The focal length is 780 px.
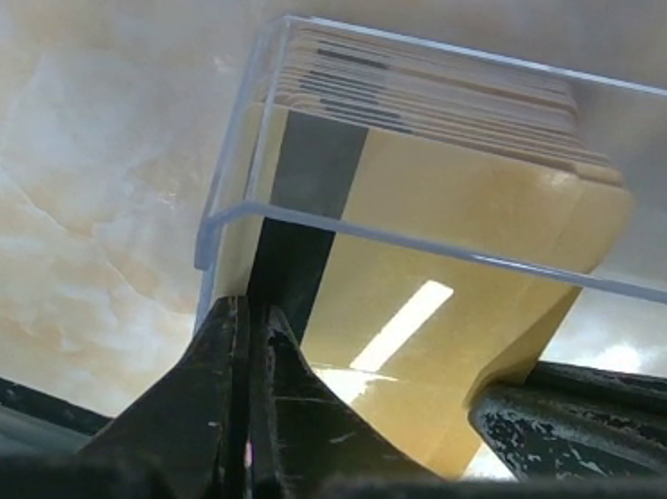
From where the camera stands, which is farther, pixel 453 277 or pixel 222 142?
pixel 222 142

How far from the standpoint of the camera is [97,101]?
156 mm

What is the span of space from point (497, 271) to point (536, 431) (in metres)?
0.032

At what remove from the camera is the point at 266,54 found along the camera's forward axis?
147mm

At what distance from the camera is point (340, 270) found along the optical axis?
139 millimetres

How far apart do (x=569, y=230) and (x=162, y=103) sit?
8.2 cm

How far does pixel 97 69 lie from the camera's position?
15.2 cm

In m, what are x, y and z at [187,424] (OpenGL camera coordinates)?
(-0.016, -0.019, -0.086)

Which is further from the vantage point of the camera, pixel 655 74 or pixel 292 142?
pixel 655 74

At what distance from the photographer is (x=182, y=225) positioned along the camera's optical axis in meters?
0.177

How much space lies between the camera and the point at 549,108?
0.141 metres

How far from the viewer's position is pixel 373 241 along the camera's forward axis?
13.5 cm

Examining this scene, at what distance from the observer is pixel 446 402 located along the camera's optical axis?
160 millimetres

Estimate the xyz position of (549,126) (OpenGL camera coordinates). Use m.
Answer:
(0.036, 0.021, -0.136)

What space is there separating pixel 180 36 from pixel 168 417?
0.085 metres

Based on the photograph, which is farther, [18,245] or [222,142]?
[18,245]

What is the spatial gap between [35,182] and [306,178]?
77 millimetres
